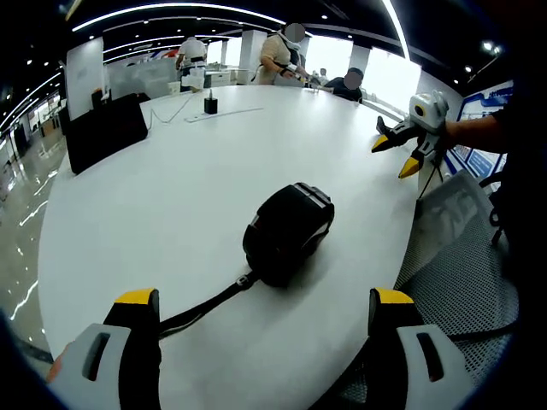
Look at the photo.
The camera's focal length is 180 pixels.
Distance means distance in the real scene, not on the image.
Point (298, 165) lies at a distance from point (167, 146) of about 28.8 centimeters.
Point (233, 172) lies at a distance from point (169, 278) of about 19.6 centimeters.
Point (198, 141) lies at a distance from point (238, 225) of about 25.6 centimeters.
